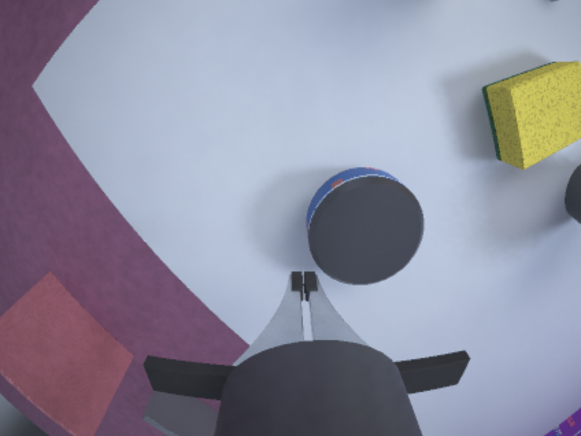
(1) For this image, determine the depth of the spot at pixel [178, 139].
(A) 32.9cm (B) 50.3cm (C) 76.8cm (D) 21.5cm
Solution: D
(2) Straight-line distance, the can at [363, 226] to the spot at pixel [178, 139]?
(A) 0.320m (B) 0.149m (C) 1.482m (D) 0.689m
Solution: B
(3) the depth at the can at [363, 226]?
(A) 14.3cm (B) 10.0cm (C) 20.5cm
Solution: C
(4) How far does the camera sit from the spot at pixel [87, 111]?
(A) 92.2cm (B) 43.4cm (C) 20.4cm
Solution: C
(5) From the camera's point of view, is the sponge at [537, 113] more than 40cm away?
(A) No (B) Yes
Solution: A
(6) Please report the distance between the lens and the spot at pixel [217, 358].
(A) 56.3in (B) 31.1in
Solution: A
